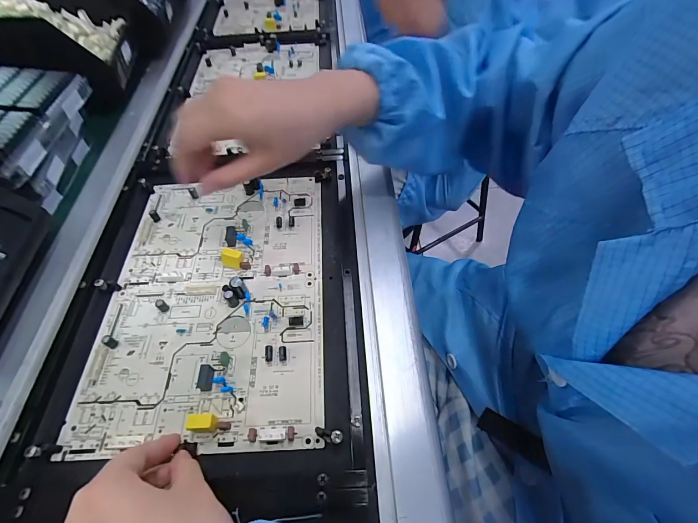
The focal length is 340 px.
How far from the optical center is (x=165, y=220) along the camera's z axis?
1.215ft

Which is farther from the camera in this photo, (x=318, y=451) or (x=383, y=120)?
(x=383, y=120)

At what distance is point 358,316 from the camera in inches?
11.78

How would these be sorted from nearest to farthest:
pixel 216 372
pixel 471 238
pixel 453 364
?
1. pixel 216 372
2. pixel 453 364
3. pixel 471 238

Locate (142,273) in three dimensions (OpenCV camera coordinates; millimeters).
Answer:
(-206, 12, 331)

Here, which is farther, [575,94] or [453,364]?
[453,364]

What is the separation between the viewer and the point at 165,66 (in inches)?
21.06

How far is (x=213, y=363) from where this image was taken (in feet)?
0.92

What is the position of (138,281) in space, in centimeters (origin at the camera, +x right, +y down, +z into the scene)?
(-20.7, 2.0, 32.6)

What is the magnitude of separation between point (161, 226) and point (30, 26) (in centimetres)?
26.6

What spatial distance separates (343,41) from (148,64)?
71.6 centimetres

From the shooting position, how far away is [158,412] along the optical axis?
25.9 centimetres

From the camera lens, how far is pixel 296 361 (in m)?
0.28

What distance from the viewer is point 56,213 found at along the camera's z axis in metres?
0.37

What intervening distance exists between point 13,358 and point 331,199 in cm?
32.7

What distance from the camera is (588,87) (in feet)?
0.79

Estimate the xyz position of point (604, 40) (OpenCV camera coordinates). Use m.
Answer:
(0.176, -0.153, 0.243)

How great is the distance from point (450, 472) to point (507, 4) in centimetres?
64.2

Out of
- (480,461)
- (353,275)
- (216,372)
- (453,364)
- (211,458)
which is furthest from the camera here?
(453,364)

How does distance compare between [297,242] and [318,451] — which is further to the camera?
[297,242]

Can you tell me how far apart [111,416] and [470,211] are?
1.13 m

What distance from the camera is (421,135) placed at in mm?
307

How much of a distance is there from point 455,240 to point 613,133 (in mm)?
1063
